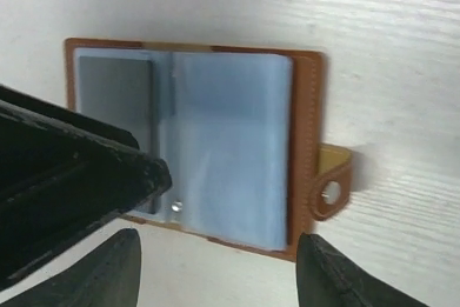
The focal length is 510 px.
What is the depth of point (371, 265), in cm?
24.4
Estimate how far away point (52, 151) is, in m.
0.169
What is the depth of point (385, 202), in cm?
23.4
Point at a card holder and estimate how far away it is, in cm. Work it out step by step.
Pixel: (214, 105)
Endpoints: (201, 234), (211, 46)
Size in the image = sqrt((211 - 201)**2 + (234 - 46)**2) = 188 px
Real size ~ 10.0 cm
Depth = focal length * real size / size in the image = 510 * 10.0 / 188 = 27.1 cm
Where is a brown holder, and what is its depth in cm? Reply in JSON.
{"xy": [319, 160], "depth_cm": 24.3}
